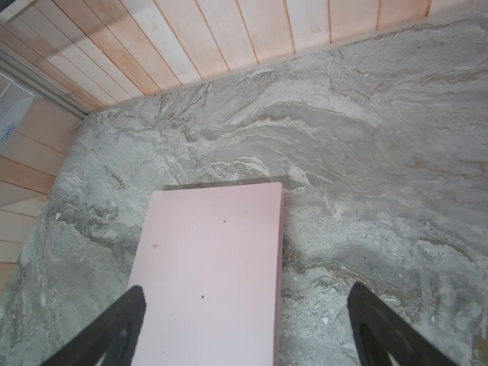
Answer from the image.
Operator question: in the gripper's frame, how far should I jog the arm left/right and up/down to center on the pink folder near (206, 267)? 0.046 meters to the left / 0.138 meters down
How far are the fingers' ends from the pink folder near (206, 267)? about 0.199 meters
